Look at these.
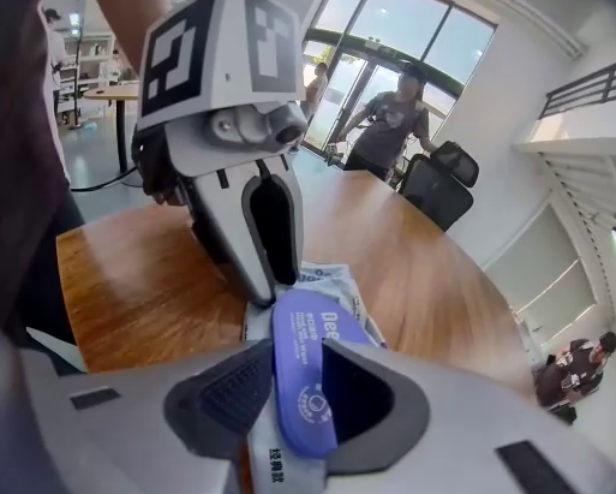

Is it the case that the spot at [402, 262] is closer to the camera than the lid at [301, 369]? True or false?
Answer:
False
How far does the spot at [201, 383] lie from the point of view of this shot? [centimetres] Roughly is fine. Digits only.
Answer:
4
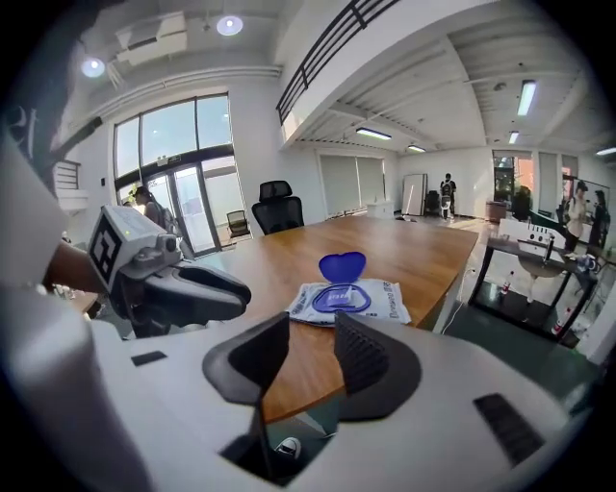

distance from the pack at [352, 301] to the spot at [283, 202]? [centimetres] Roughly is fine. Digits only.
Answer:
134
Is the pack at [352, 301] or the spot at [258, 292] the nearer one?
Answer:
pack at [352, 301]
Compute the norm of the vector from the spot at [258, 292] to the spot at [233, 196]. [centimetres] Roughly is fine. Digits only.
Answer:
398
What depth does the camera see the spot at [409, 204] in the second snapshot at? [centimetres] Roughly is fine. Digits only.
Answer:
497
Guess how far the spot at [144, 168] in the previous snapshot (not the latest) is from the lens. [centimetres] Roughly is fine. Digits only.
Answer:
9
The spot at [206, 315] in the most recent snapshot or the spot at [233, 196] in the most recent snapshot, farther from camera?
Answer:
spot at [233, 196] in the most recent snapshot
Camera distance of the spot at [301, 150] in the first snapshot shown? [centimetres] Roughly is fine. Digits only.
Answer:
388
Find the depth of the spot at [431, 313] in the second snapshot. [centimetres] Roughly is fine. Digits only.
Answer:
22
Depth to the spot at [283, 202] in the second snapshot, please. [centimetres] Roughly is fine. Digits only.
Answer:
145
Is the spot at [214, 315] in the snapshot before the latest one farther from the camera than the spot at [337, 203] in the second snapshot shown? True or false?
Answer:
False
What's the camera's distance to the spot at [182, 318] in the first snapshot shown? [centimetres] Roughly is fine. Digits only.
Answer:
11
